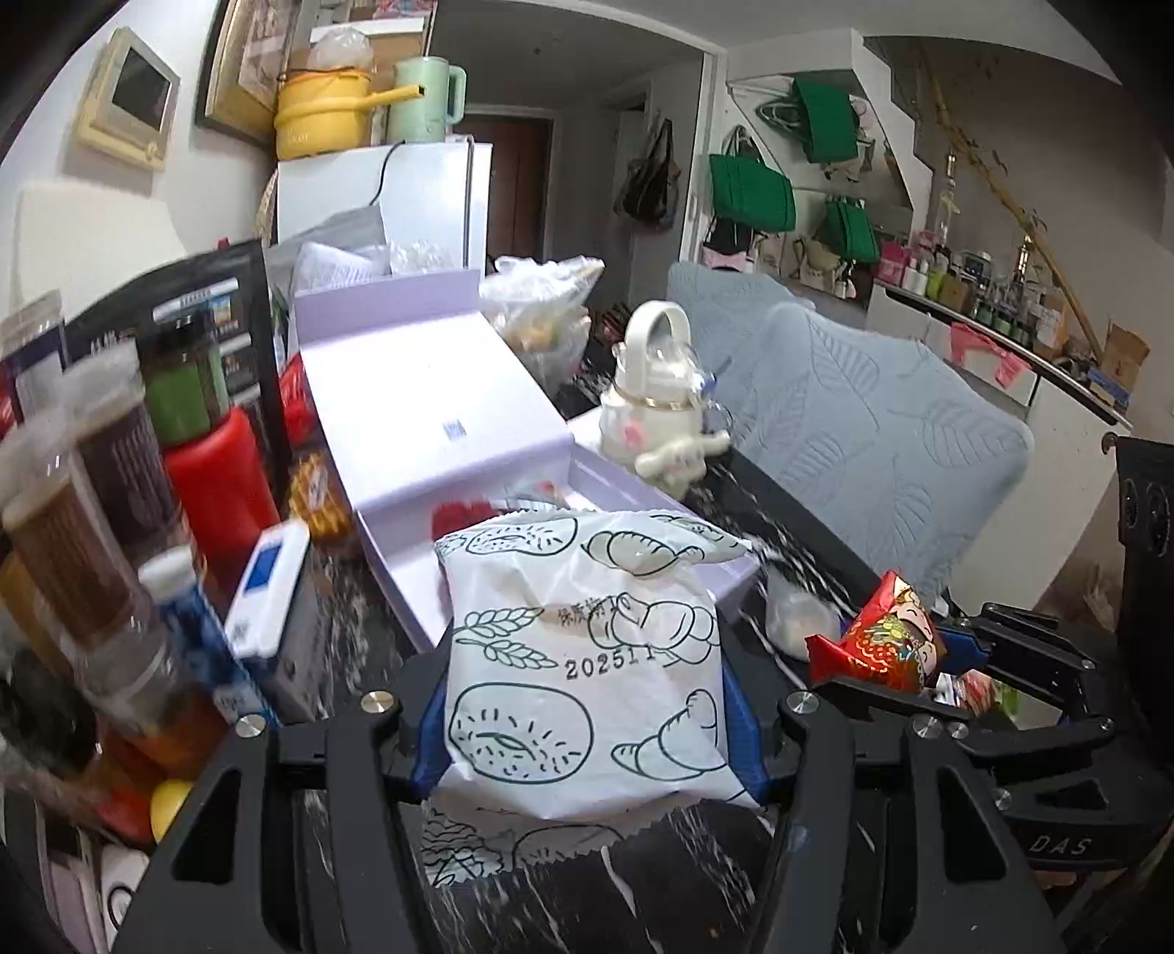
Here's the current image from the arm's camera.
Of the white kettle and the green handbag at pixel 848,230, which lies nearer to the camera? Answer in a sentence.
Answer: Of the white kettle and the green handbag at pixel 848,230, nearest the camera position is the white kettle.
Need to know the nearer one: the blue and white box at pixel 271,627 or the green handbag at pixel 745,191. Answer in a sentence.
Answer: Weighing the blue and white box at pixel 271,627 against the green handbag at pixel 745,191 for camera distance, the nearer is the blue and white box.
